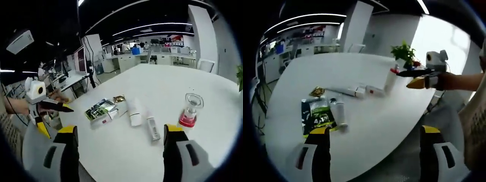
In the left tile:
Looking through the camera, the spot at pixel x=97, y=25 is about 10.0 feet away.
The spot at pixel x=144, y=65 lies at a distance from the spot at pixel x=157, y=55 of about 4.5 feet.
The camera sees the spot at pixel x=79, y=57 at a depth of 2.0 feet.
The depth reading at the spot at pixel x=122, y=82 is 2.1 feet.
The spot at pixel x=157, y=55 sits 6.5 feet from the camera.
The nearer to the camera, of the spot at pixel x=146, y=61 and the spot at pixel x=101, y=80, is the spot at pixel x=146, y=61.
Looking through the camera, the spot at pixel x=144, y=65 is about 3.5 feet away.
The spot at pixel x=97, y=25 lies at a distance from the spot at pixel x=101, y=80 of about 10.1 feet.
